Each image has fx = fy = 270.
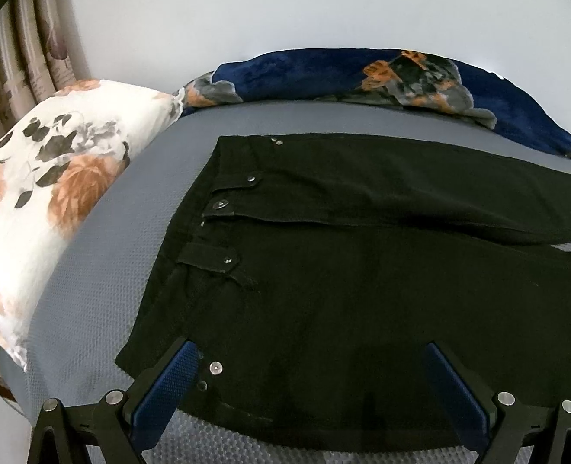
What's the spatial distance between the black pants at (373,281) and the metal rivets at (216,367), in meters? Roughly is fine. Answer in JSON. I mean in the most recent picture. {"result_m": 0.15}
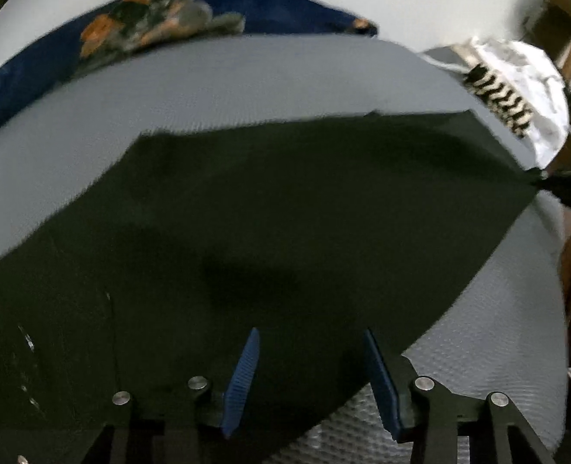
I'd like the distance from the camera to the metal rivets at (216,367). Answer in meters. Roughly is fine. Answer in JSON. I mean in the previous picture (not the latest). {"result_m": 0.18}
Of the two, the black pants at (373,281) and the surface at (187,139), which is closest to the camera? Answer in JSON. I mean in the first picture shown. {"result": "black pants at (373,281)"}
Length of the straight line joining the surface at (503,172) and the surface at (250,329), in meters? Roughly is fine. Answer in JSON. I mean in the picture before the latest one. {"result_m": 0.42}
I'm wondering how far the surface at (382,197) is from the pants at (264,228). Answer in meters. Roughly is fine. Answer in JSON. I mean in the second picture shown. {"result_m": 0.09}
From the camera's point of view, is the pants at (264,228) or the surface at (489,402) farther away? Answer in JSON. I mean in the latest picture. {"result": "pants at (264,228)"}
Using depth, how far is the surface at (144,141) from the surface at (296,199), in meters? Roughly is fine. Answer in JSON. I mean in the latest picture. {"result_m": 0.14}
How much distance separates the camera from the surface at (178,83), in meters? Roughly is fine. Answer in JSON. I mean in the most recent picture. {"result_m": 0.29}
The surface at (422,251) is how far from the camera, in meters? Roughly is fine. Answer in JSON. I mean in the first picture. {"result_m": 0.23}
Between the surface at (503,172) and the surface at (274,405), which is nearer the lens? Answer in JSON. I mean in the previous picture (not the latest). {"result": "surface at (274,405)"}
